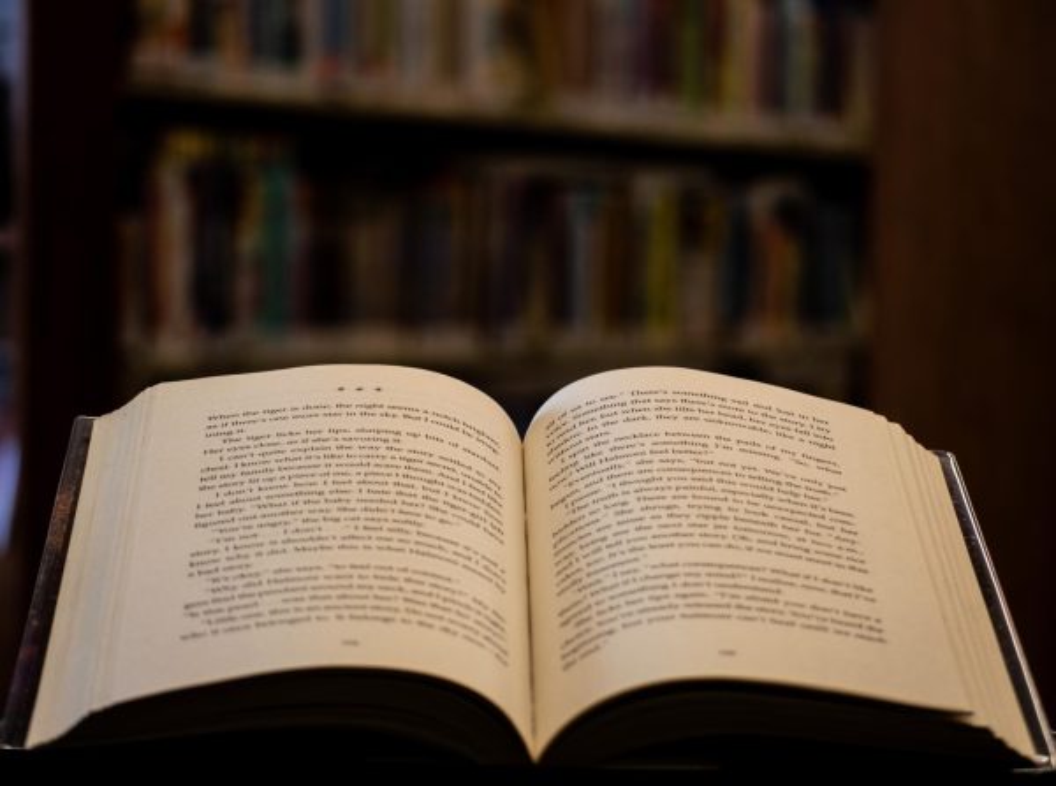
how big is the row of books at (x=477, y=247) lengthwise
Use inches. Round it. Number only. 33
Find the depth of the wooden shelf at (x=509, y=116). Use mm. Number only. 2044
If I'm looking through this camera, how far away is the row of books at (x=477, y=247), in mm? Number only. 2058
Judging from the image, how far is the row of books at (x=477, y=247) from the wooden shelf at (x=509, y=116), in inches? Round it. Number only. 6
